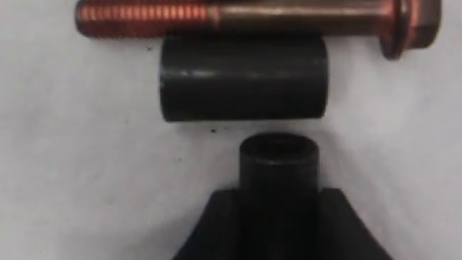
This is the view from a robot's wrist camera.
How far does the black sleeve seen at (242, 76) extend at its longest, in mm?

35

